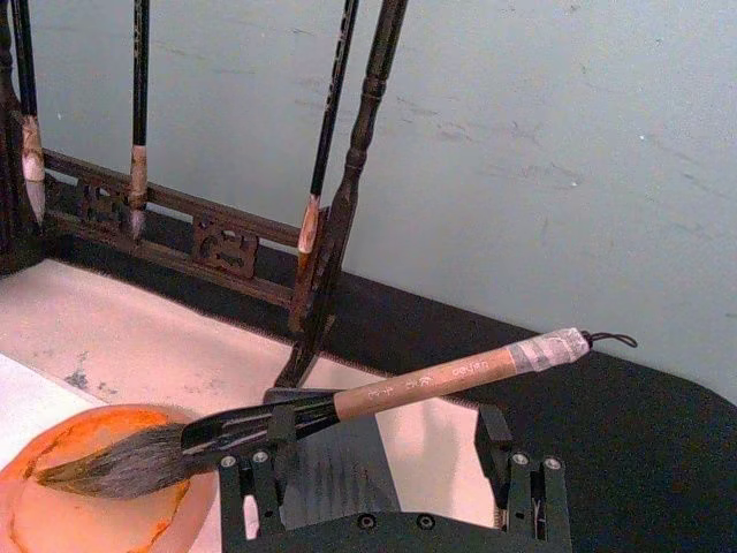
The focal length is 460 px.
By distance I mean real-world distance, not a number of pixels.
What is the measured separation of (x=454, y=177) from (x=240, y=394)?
273 millimetres

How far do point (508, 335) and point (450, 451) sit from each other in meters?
0.18

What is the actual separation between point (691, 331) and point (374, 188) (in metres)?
0.34

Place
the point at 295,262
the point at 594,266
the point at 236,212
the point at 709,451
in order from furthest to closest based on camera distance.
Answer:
the point at 295,262, the point at 594,266, the point at 709,451, the point at 236,212

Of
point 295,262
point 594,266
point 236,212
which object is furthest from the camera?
point 295,262

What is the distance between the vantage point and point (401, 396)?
20.0 cm

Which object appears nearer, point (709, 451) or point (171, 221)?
point (709, 451)

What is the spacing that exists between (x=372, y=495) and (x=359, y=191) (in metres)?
0.32

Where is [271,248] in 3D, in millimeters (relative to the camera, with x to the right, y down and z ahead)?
(-106, -32, 507)

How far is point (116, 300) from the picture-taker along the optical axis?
0.36 meters

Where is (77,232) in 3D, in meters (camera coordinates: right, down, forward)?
(-0.215, -0.034, 0.336)

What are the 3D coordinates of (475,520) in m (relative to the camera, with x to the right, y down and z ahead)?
(0.062, 0.139, 0.258)

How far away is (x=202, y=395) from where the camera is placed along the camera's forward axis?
11.61 inches

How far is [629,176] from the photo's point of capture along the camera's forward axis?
0.40m

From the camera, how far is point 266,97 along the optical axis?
1.456 feet

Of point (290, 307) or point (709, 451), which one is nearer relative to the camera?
point (290, 307)

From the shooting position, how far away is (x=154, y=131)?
490 mm

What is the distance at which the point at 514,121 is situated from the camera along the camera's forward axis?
15.74 inches

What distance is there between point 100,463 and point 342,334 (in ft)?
0.70

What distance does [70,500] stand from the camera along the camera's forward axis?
201 millimetres

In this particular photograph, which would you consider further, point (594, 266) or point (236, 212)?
point (594, 266)

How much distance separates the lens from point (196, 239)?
0.32 metres

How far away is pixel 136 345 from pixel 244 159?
0.23m
